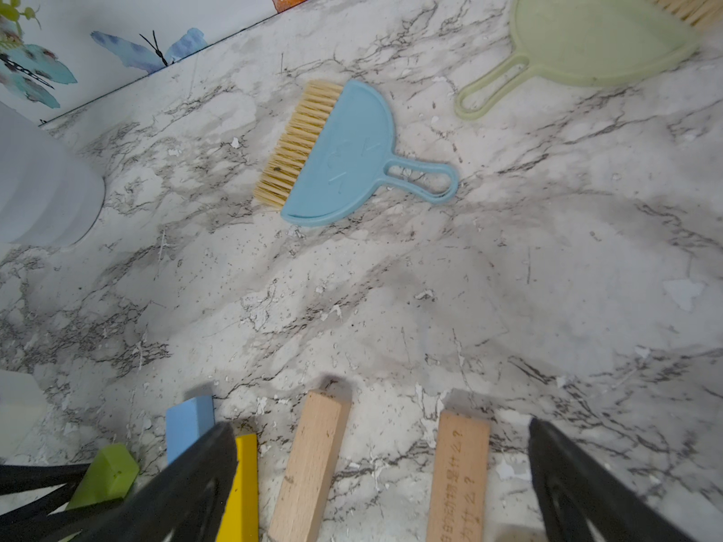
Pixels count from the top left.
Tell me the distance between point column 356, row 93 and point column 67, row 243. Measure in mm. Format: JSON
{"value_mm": 348}
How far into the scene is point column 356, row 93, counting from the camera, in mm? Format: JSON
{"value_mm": 245}
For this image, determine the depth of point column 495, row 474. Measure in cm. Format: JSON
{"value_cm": 15.4}
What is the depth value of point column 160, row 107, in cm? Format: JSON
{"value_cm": 36.4}
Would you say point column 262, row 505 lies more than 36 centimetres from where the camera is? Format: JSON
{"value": false}
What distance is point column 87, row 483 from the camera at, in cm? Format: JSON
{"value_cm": 21.1}
